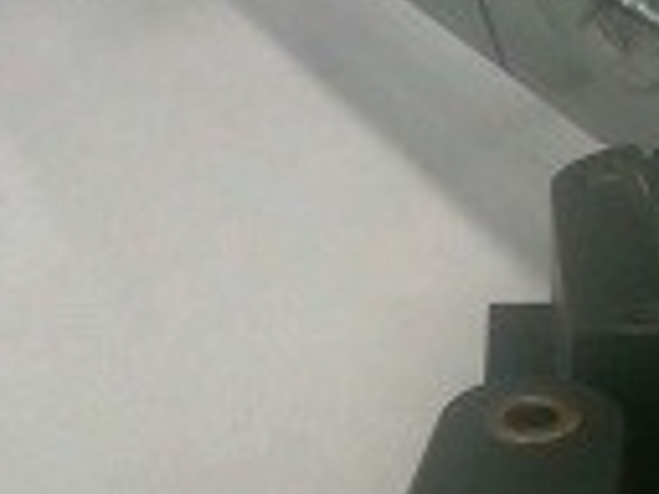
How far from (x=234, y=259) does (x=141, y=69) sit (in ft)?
0.148

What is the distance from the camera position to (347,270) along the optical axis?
0.495 feet

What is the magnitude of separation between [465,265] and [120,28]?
0.268 feet

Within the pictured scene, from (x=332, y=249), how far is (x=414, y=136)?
0.068ft

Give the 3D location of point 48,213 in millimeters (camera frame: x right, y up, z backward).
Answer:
(-40, 5, -176)

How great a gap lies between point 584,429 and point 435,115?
0.316 ft

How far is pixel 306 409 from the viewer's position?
141 millimetres

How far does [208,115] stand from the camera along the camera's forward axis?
177 millimetres

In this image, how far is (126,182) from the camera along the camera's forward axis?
17.4cm

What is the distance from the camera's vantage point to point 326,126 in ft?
0.546

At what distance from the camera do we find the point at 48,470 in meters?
0.150

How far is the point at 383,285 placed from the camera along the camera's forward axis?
0.147 meters

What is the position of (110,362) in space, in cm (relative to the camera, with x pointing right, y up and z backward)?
(-2.8, -1.5, -15.6)

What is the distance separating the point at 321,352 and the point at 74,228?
47 millimetres

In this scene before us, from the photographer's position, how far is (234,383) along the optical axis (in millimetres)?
147

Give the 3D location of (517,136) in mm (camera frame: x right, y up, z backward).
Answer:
(26, 15, -153)

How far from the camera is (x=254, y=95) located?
0.175 metres

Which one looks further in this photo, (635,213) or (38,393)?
(38,393)

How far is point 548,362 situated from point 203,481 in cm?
6.8
